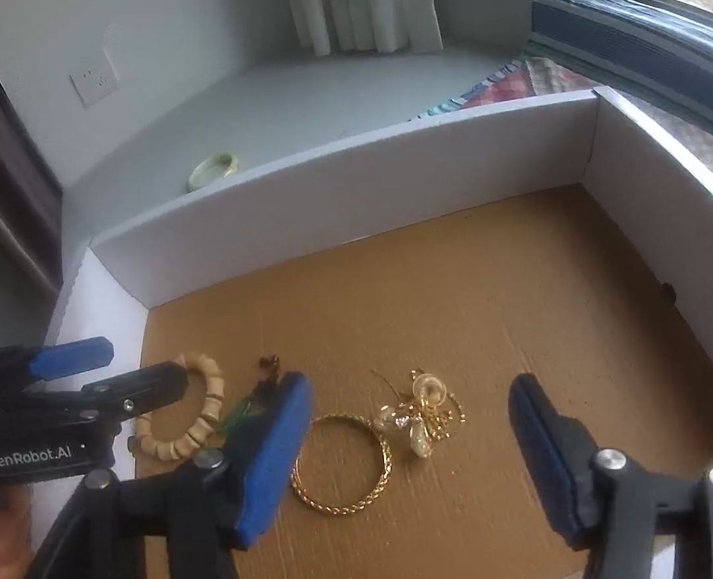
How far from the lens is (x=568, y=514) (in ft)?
0.209

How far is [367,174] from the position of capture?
29.9 cm

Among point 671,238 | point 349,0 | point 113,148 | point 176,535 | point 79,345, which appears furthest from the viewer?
point 113,148

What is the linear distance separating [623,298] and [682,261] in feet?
0.181

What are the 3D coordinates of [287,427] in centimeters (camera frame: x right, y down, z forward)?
(-1.8, 3.6, 10.0)

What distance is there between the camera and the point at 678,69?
33.0 cm

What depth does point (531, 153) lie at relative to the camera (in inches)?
11.91

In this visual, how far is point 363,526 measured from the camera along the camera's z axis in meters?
0.212

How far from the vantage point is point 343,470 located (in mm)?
236

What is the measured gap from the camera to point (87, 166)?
708 millimetres

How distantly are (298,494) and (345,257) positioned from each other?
195 mm

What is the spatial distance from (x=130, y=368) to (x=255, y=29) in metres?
0.775

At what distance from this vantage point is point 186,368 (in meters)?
0.308

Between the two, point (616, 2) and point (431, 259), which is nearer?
point (431, 259)

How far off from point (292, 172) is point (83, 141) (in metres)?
0.700

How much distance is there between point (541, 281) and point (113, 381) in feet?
0.925

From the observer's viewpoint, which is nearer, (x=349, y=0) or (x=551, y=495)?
(x=551, y=495)

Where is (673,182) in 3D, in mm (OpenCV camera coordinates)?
(216, -73, 207)

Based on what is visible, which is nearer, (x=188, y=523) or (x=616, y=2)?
(x=188, y=523)

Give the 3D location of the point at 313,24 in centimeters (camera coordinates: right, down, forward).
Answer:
(-9.7, -49.9, 64.7)

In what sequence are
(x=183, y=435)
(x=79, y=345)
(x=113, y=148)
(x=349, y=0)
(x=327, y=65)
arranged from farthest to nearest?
(x=113, y=148), (x=327, y=65), (x=349, y=0), (x=183, y=435), (x=79, y=345)

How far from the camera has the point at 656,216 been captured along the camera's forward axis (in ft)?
0.777

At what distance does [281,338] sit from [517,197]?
238 millimetres
